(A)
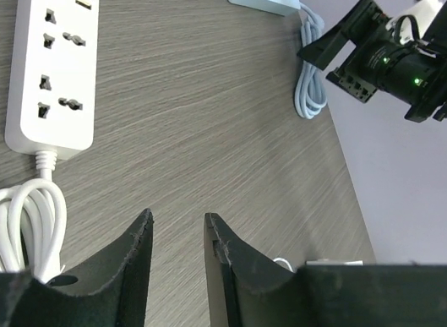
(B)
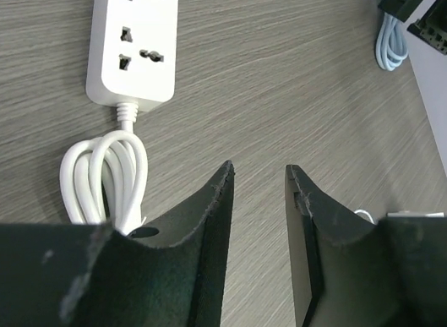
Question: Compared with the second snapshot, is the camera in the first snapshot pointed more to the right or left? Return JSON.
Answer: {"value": "right"}

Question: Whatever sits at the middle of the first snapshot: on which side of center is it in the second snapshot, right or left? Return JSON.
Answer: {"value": "right"}

